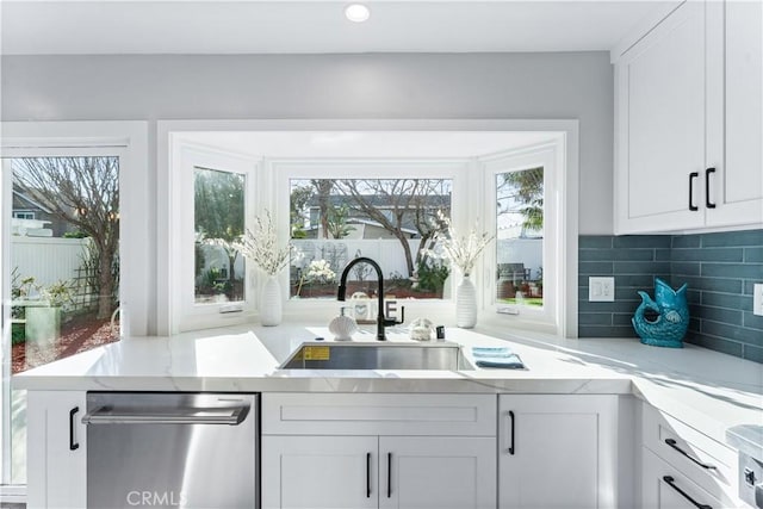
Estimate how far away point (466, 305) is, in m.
2.147
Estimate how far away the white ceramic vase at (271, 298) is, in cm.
221.9
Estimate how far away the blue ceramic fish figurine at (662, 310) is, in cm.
175.5
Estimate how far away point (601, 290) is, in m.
1.942
